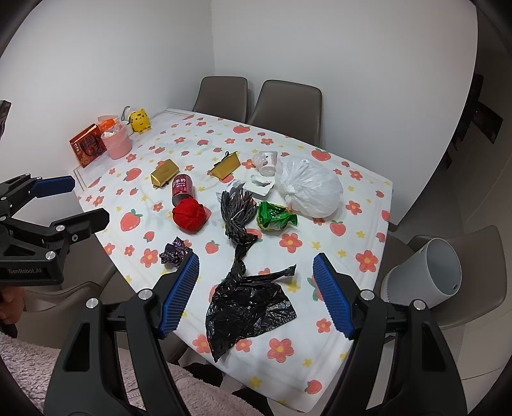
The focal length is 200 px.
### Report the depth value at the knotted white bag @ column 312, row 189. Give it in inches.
18.1in

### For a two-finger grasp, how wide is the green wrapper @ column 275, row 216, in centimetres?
6.6cm

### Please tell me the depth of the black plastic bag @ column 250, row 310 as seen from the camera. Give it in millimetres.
339mm

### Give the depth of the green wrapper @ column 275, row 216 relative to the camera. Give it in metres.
0.451m

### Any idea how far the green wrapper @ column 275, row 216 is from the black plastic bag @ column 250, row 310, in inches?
8.5in

